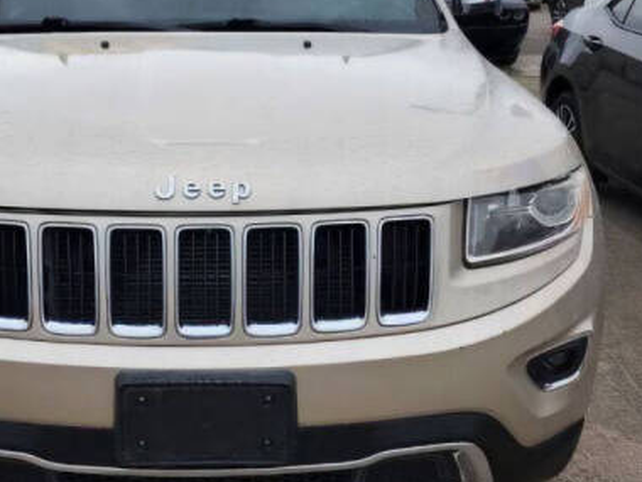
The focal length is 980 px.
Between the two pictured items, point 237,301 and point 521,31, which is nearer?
point 237,301

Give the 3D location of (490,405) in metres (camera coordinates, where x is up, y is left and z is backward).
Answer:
(-0.35, -0.36, -2.13)

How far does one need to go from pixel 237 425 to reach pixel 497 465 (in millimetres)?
605

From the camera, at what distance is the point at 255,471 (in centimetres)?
203

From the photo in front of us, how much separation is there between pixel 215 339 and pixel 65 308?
1.04 feet

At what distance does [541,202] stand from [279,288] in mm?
653

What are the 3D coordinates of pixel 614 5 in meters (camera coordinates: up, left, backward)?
(1.34, -1.66, -5.67)

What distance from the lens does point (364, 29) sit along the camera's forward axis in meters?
3.11

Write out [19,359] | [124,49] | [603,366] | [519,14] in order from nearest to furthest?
[19,359] < [124,49] < [603,366] < [519,14]

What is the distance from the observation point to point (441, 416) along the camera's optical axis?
2.09 metres

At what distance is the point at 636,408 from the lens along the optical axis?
11.3 ft

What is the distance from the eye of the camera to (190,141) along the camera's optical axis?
6.86ft

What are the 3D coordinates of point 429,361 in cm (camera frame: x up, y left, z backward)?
(-25, -22, -205)

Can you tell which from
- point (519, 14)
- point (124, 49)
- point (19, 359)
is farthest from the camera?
point (519, 14)

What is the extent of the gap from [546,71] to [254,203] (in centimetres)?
489

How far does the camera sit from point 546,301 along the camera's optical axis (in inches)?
86.2

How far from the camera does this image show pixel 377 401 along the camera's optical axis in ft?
6.66

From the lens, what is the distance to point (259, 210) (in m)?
1.97

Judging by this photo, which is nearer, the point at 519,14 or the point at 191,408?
the point at 191,408

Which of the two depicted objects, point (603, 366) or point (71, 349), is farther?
point (603, 366)

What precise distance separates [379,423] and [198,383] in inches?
15.2

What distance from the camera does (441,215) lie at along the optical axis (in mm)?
2075

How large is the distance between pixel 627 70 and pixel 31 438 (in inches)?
161
